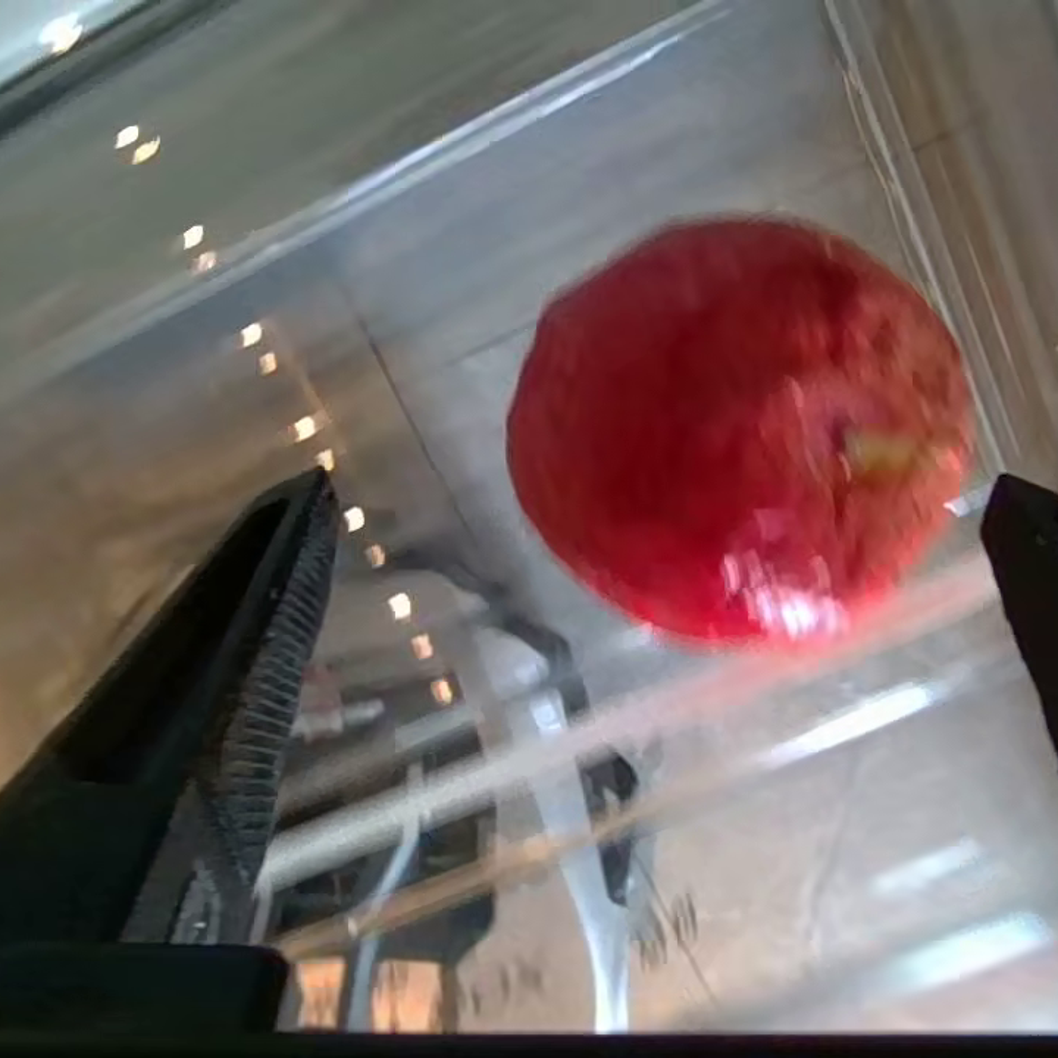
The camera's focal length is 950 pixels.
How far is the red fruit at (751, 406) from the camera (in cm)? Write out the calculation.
Actual span ≈ 6.6 cm
Opposite edges: (605, 597), (868, 256)
Span in pixels = √((868 - 605)² + (597 - 256)²) = 431 px
Depth = focal length × actual span / span in pixels = 950 × 6.6 / 431 = 14.5 cm
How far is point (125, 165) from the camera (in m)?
0.257
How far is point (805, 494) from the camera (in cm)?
13.7
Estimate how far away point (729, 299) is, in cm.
13.5
